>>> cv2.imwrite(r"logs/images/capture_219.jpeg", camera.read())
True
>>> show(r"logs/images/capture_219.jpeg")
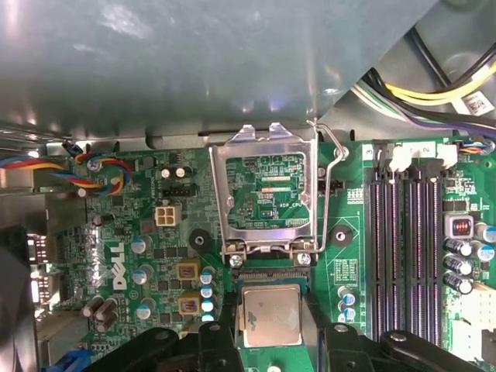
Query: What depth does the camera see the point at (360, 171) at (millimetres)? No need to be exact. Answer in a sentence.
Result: The camera is separated from the point at (360, 171) by 158 mm.
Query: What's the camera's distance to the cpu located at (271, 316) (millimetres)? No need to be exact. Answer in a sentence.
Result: The distance from the camera to the cpu located at (271, 316) is 157 mm.
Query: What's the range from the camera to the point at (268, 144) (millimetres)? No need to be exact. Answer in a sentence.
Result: The point at (268, 144) has a depth from the camera of 133 mm.
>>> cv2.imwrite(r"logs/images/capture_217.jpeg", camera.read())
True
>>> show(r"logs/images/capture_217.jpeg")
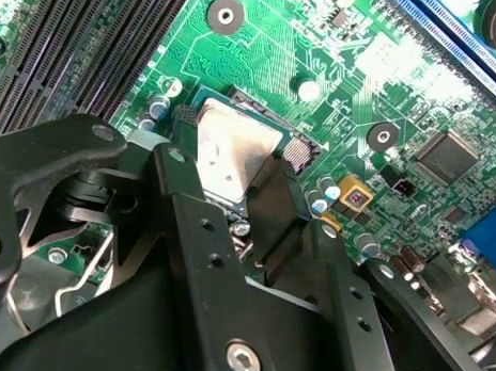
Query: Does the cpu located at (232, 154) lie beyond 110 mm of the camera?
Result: Yes.
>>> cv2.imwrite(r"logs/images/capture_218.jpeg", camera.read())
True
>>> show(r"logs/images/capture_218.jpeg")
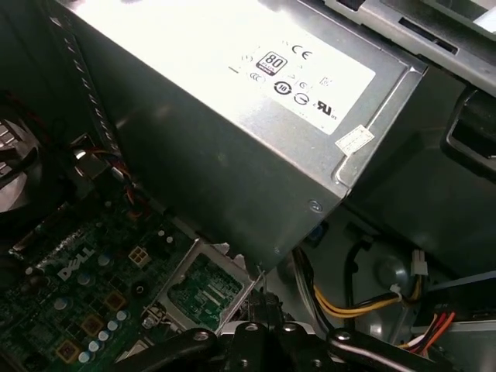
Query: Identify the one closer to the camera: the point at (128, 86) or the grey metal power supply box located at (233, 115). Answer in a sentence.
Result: Of the point at (128, 86) and the grey metal power supply box located at (233, 115), the lower depth value goes to the grey metal power supply box located at (233, 115).
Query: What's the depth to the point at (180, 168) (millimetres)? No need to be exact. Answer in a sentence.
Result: The depth at the point at (180, 168) is 168 mm.
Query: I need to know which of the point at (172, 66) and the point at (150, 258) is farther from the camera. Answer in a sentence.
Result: Of the point at (172, 66) and the point at (150, 258), the one sitting further away is the point at (150, 258).
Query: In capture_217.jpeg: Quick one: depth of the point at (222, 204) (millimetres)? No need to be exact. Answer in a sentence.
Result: From the look of it, the point at (222, 204) is 161 mm from the camera.
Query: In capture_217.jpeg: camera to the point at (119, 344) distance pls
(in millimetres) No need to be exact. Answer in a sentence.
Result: Measured from the camera, the point at (119, 344) is 63 mm away.
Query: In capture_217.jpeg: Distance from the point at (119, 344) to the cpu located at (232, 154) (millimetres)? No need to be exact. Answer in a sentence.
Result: The point at (119, 344) lies at a distance from the cpu located at (232, 154) of about 98 mm.
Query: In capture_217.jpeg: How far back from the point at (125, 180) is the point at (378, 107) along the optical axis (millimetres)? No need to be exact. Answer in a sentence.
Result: Measured from the camera, the point at (378, 107) sits behind the point at (125, 180) by 54 mm.
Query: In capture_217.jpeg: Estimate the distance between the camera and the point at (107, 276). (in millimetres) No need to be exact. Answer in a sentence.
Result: From the lens, the point at (107, 276) is about 175 mm away.
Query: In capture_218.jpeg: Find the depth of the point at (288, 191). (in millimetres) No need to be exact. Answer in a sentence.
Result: Looking through the camera, the point at (288, 191) is about 115 mm away.
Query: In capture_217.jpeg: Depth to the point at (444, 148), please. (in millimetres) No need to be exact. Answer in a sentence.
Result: The point at (444, 148) has a depth from the camera of 170 mm.
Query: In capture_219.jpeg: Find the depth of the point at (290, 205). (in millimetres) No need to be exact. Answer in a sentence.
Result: The camera sees the point at (290, 205) at a depth of 161 mm.
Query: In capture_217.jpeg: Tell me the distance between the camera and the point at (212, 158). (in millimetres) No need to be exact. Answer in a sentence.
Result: Measured from the camera, the point at (212, 158) is 152 mm away.
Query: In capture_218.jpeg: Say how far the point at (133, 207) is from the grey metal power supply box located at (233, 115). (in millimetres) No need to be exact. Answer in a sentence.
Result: The 3D distance between the point at (133, 207) and the grey metal power supply box located at (233, 115) comes to 153 mm.
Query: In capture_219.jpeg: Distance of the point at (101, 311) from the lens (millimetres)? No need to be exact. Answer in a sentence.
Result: From the look of it, the point at (101, 311) is 159 mm from the camera.
